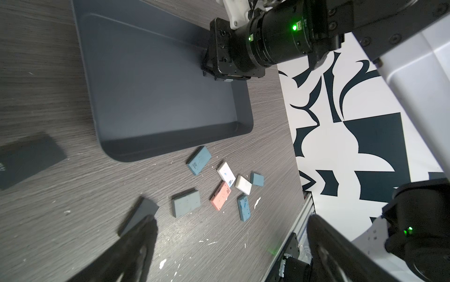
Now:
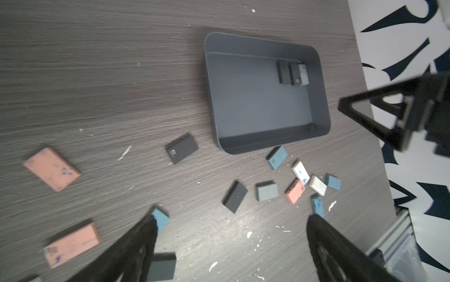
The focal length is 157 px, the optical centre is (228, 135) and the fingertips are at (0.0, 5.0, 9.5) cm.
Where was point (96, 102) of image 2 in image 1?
out of view
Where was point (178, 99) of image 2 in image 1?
[20, 75]
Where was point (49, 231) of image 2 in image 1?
out of view
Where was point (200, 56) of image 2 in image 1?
[70, 15]
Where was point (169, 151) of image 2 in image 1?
out of view
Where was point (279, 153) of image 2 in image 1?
[201, 154]
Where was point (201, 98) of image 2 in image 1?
[75, 79]
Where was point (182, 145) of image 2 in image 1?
[26, 155]
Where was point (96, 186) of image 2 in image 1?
out of view
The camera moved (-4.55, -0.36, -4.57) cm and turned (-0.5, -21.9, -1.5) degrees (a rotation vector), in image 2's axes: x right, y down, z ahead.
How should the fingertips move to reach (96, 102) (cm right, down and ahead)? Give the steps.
Match in image 1: out of view, so can't triangulate
Depth: about 21.2 cm
Right of the camera: about -18.0 cm
Down from the camera: about -4.3 cm
Offset = (right, down, depth) - fingertips = (-18.0, -4.3, 21.2) - (0.0, 5.0, 9.5) = (-18.0, -9.3, 11.7) cm
If I closed now, would that point be between the fingertips? no
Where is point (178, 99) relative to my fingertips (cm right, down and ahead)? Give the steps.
Match in image 1: (20, 75)
Lens distortion: small
With the camera's turn undone = (20, 75) rotated by (0.5, 21.9, 1.5) degrees = (134, 88)
Parallax in x = 134 - 178 = -44 px
Pixels from centre = 134 - 228 = -94 px
Depth = (focal length * move right - pixels from centre * move ahead) / parallax = (157 * (-4.55) - (-94) * (-4.57)) / (-44) = (-714.35 - 429.58) / (-44) = -1143.93 / (-44) = 26.0 cm
Right of the camera: about -8.3 cm
Down from the camera: about -5.6 cm
Offset = (right, down, depth) - fingertips = (-8.3, -5.6, 26.0) - (0.0, 5.0, 9.5) = (-8.3, -10.6, 16.5) cm
If I closed now, would that point be between the fingertips? no
